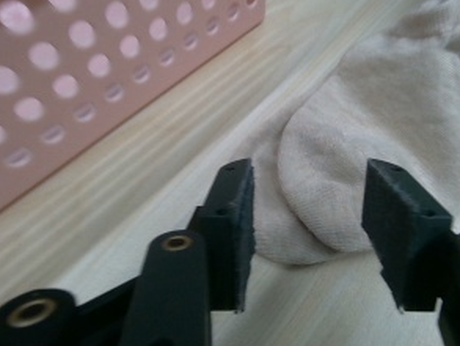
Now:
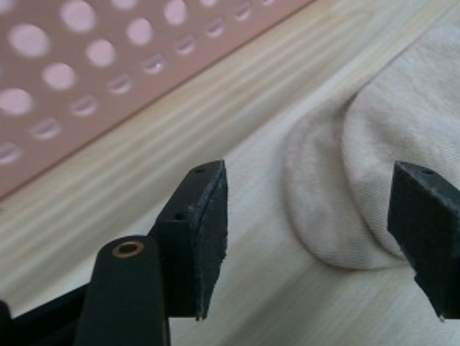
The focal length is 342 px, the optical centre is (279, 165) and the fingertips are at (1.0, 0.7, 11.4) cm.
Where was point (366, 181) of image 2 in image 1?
[298, 190]
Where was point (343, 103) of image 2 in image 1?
[280, 123]
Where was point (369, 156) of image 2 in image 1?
[303, 167]
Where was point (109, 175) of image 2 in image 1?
[49, 219]
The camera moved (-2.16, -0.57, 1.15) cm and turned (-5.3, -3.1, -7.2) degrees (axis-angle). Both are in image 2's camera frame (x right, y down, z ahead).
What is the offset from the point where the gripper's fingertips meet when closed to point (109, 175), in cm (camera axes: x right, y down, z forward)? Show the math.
In image 1: (49, 219)
Lens distortion: small
With the camera's turn undone = (49, 219) rotated by (5.3, 3.1, 7.2) degrees = (73, 159)
Shift in x = 73 − 109 = -36 px
Pixels from centre = 73 − 279 = -206 px
Depth = (focal length × move right − pixels from centre × move ahead) ÷ shift = (342 × (-2.16) − (-206) × 1.15) ÷ (-36) = (-738.72 − (-236.9)) ÷ (-36) = -501.82 ÷ (-36) = 13.9 cm
Right of the camera = (x − centre x) × depth ÷ focal length = (109 − 279) × 13.9 ÷ 342 = -6.9 cm
Down from the camera = (y − centre y) × depth ÷ focal length = (175 − 165) × 13.9 ÷ 342 = 0.4 cm
From the fingertips = (right, down, depth) − fingertips = (-6.9, 0.4, 13.9) − (1.0, 0.7, 11.4) = (-7.9, -0.3, 2.5) cm
Would closing now pinch that exact spot? no
